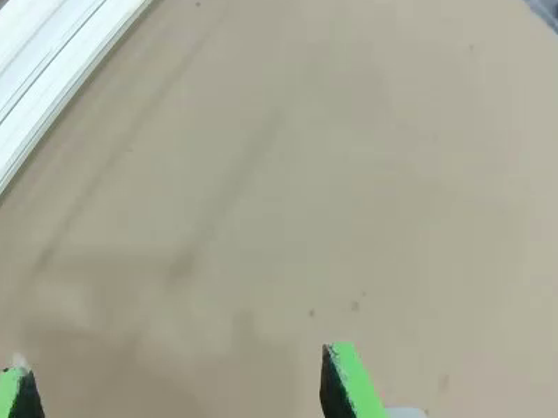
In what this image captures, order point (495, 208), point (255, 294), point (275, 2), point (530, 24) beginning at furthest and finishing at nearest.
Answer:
point (530, 24)
point (495, 208)
point (275, 2)
point (255, 294)

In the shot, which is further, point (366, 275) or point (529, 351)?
point (529, 351)

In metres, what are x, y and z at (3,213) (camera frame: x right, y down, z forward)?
(-0.135, 0.001, 0.223)

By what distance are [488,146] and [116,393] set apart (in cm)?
28.2

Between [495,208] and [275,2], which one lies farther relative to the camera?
[495,208]

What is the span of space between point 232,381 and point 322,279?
7.3 centimetres

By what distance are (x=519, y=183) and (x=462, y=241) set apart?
0.241 ft

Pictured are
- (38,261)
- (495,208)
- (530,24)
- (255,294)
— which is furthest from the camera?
(530,24)

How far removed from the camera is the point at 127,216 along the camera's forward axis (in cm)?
24.5

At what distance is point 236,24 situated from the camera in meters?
0.284

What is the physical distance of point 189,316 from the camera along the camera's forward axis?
0.246 m

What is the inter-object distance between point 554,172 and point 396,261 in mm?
169

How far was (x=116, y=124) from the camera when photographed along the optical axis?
0.251 meters

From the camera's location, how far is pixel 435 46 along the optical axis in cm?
33.2

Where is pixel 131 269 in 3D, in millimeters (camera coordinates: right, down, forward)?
(-72, 30, 241)

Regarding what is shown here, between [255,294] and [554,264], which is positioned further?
[554,264]

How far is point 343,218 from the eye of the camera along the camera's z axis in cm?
28.4

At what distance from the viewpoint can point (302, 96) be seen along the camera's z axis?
0.946 feet

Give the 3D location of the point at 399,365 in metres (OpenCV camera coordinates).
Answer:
(0.072, 0.090, 0.281)

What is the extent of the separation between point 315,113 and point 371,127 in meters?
0.037

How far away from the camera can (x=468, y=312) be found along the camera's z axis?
30.4 cm

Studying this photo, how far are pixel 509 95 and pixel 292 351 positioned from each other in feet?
0.814

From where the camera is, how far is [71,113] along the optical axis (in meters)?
0.243
